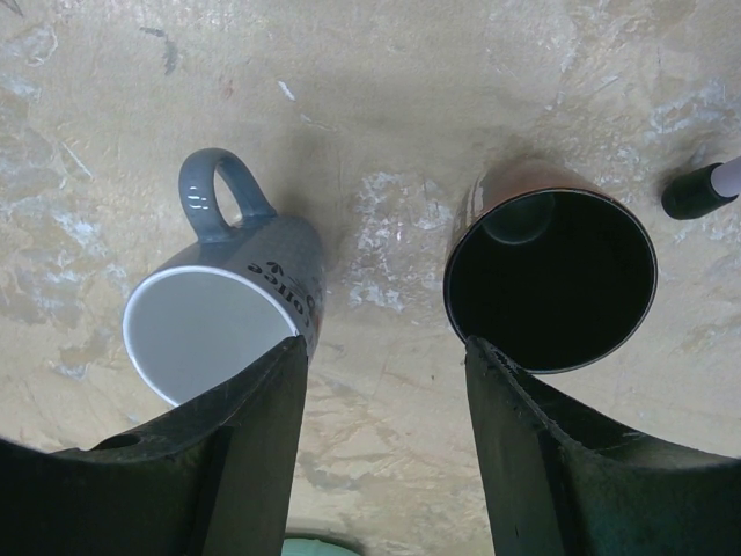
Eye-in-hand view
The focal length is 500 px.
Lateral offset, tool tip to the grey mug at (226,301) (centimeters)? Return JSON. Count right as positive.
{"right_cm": -5.5}
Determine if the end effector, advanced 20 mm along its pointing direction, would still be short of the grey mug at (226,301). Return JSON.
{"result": true}
